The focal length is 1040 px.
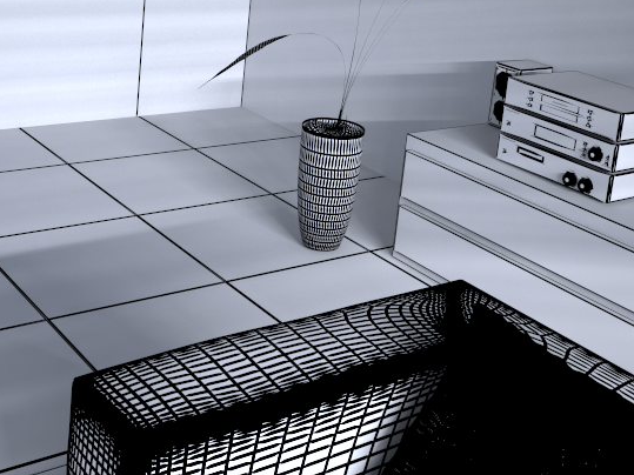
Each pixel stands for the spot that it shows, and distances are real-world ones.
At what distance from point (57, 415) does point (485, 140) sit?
171cm

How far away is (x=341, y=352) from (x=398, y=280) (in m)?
1.69

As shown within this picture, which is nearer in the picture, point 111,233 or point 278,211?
point 111,233

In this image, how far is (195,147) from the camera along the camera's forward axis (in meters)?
4.61

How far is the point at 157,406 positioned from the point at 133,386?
7cm

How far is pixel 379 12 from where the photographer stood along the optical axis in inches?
172

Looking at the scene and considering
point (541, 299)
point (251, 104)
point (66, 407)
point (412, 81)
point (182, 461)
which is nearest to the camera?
point (182, 461)

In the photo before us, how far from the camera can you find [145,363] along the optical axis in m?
1.75

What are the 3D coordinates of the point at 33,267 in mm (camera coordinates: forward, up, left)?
(3314, -94, 895)

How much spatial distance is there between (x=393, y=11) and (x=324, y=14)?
1.56 ft

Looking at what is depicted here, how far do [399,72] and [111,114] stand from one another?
4.70ft

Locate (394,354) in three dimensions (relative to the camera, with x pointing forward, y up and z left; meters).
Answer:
(1.88, -0.20, -0.13)

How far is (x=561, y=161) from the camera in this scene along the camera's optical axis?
314 centimetres

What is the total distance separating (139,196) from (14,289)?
0.90 m

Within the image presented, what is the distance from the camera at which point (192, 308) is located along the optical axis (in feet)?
10.4

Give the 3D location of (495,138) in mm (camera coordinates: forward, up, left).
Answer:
(3598, 341, -616)

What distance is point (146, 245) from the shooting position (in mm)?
3568

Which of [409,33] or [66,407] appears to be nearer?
[66,407]

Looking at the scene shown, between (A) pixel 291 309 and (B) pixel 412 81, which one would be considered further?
(B) pixel 412 81

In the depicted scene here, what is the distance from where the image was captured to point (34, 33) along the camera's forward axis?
4.47 meters

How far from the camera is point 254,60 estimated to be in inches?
203

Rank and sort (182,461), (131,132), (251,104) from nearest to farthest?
(182,461) → (131,132) → (251,104)

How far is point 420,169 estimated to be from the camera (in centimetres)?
348
